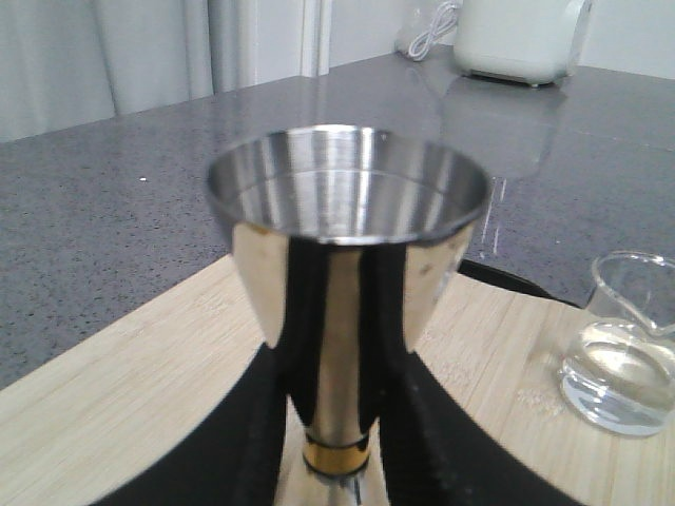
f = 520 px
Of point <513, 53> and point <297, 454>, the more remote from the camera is point <513, 53>.
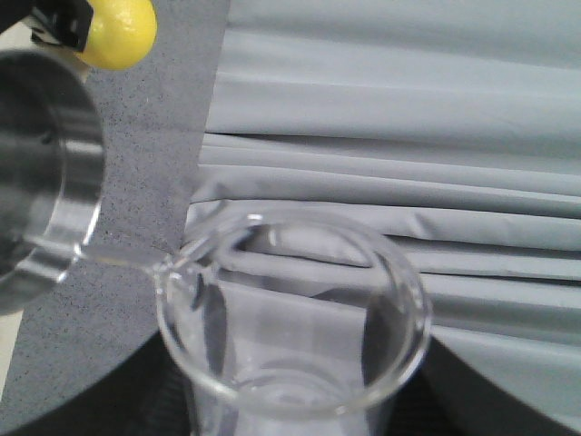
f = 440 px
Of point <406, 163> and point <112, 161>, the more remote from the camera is point <406, 163>.
